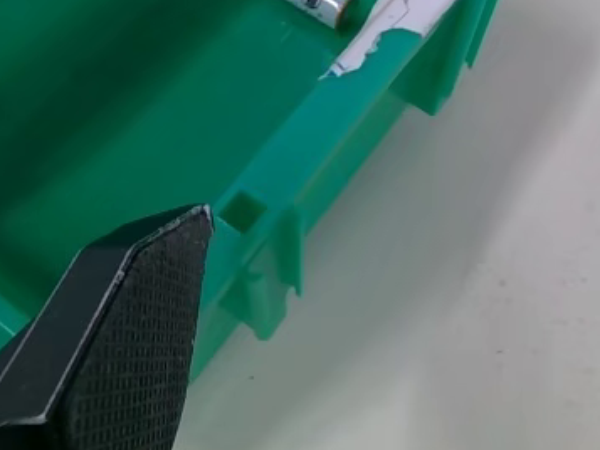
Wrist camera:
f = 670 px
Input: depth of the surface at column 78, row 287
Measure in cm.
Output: The z-distance from the camera to the surface at column 78, row 287 is 7.1 cm.
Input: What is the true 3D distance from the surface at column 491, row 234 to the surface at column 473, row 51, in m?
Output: The segment joining the surface at column 491, row 234 and the surface at column 473, row 51 has a length of 0.070 m.
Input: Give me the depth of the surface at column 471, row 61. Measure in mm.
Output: From the lens, the surface at column 471, row 61 is about 240 mm away.
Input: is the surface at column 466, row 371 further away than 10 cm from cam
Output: yes
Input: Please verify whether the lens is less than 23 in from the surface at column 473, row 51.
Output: yes
